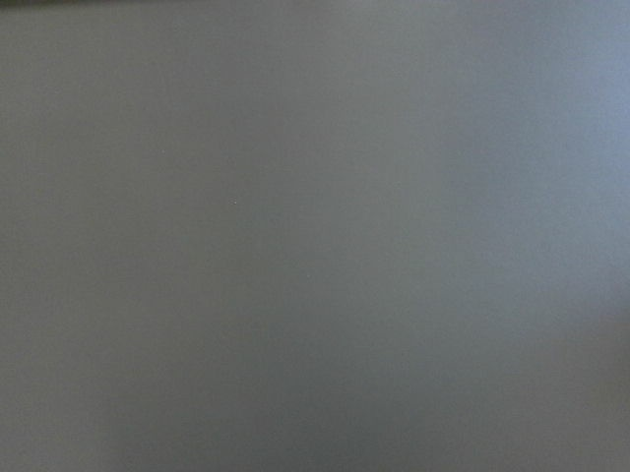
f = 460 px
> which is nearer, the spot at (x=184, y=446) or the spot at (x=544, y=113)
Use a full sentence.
Of the spot at (x=544, y=113) and the spot at (x=184, y=446), the one nearer the lens is the spot at (x=184, y=446).
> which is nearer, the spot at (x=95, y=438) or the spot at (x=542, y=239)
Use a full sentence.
Of the spot at (x=542, y=239) and the spot at (x=95, y=438), the one nearer the lens is the spot at (x=95, y=438).
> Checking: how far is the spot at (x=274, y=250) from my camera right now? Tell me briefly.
The spot at (x=274, y=250) sits 34.6 cm from the camera.
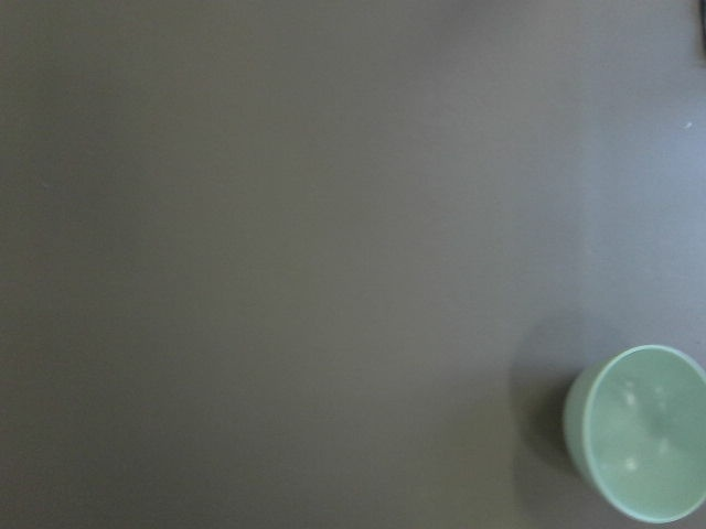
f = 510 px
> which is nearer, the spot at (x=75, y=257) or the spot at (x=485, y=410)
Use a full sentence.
Of the spot at (x=485, y=410) and the spot at (x=75, y=257), the one nearer the lens is the spot at (x=75, y=257).
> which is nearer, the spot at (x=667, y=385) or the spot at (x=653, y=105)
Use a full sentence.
Of the spot at (x=653, y=105) and the spot at (x=667, y=385), the one nearer the lens is the spot at (x=667, y=385).
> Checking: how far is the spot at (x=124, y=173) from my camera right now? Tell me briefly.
The spot at (x=124, y=173) sits 35.9 cm from the camera.
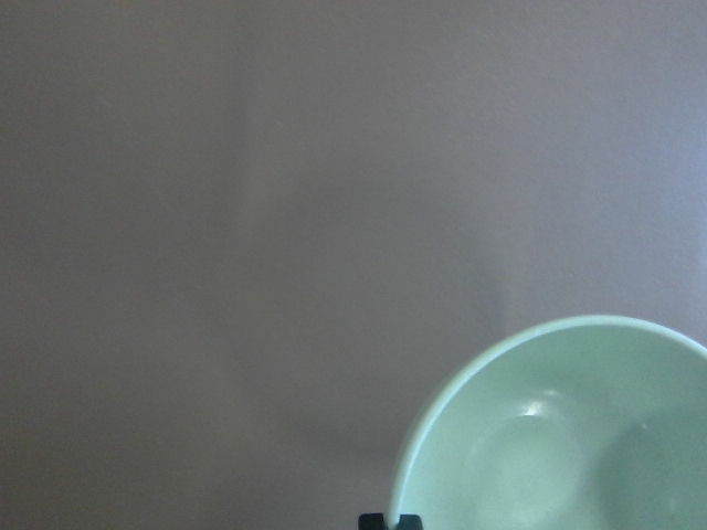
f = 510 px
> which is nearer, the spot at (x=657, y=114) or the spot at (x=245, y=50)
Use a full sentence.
Of the spot at (x=245, y=50) and the spot at (x=657, y=114), the one nearer the lens is the spot at (x=245, y=50).
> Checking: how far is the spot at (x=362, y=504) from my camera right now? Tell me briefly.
The spot at (x=362, y=504) sits 24.9 cm from the camera.
